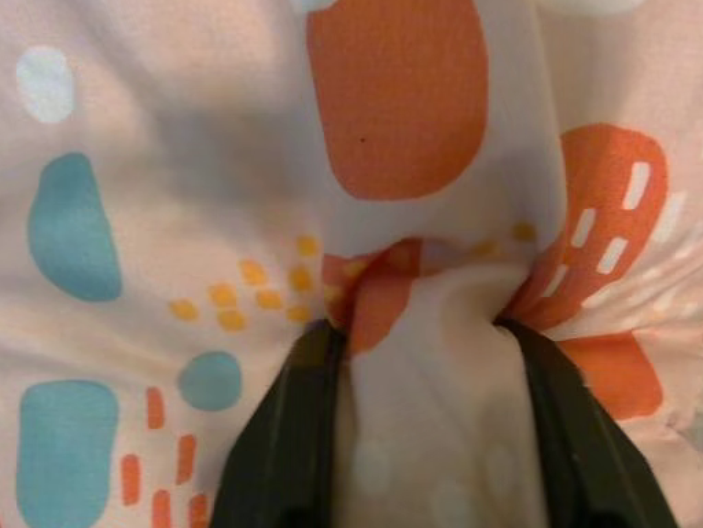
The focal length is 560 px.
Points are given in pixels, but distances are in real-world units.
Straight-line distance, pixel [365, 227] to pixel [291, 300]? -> 2.3 cm.
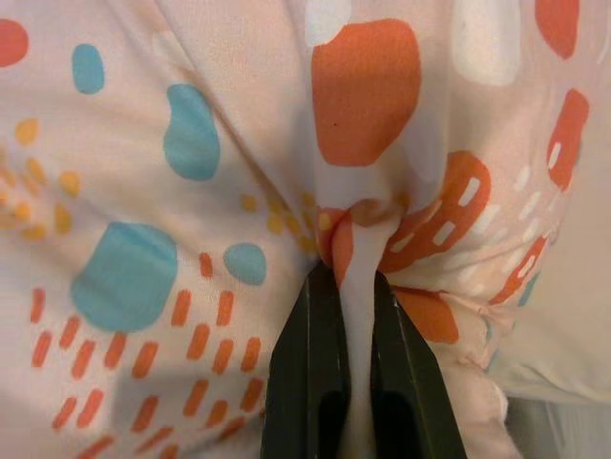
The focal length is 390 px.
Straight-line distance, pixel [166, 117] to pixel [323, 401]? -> 6.9 cm.
